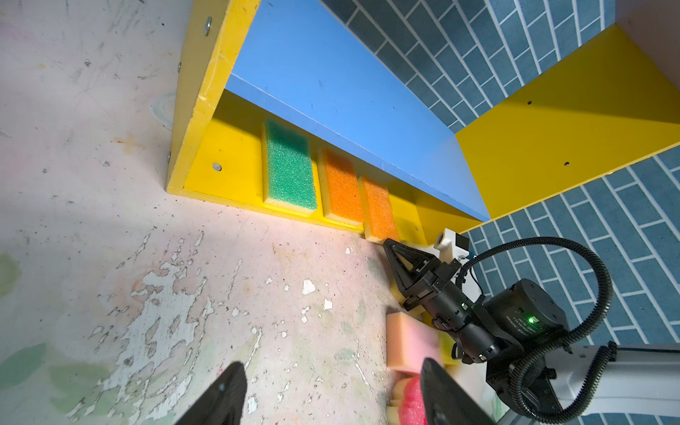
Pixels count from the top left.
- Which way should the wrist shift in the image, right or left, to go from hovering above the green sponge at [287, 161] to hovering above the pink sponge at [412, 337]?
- right
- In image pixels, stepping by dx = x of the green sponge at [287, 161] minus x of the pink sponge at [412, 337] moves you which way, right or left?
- left
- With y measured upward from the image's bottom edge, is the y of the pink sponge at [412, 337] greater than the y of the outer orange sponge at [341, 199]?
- no
